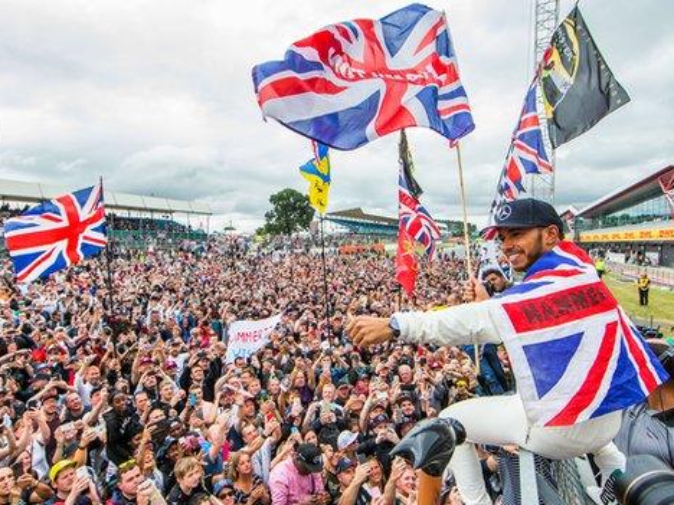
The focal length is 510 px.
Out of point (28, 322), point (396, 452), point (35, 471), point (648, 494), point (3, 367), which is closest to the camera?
point (648, 494)

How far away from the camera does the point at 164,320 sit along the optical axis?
46.7ft

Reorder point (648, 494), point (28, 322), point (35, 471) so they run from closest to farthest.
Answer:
1. point (648, 494)
2. point (35, 471)
3. point (28, 322)

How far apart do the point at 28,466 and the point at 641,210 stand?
76.5 metres

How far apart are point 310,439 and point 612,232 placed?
73887 mm

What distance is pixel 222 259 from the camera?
124 feet

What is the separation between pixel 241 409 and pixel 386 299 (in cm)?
1345

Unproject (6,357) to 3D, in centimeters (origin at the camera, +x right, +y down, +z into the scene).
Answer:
(-564, 179, 829)

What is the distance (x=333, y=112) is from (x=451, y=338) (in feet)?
11.4

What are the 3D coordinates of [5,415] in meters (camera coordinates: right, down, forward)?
(-4.11, 2.01, 6.01)

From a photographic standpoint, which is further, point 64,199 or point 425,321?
point 64,199

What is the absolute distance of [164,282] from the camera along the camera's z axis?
73.5 feet

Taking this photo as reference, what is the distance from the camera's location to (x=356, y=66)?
17.3ft

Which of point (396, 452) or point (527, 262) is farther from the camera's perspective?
point (527, 262)

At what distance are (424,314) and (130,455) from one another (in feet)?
15.1

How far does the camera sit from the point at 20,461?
4.94 metres

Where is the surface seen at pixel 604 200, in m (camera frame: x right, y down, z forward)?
(37.83, -7.37, 75.12)

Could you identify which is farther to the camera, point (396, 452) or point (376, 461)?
point (376, 461)

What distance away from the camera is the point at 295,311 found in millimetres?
16586

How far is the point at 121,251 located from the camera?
34.8m

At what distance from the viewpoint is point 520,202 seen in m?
2.51

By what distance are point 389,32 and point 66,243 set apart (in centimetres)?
661

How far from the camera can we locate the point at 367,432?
21.7ft
